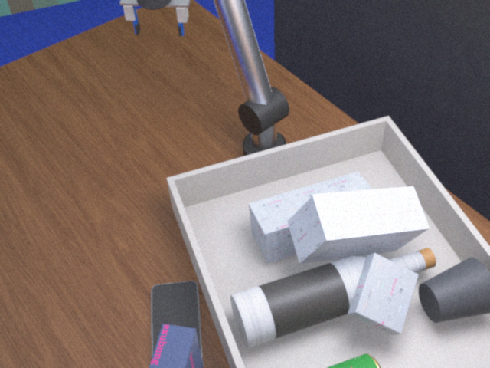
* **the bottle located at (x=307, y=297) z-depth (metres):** 0.853
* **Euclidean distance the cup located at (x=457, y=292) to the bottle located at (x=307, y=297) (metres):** 0.203
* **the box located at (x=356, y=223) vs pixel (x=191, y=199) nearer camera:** box located at (x=356, y=223)
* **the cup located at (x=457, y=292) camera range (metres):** 0.850
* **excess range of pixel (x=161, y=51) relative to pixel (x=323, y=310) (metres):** 0.511
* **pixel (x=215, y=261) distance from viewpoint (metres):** 0.986
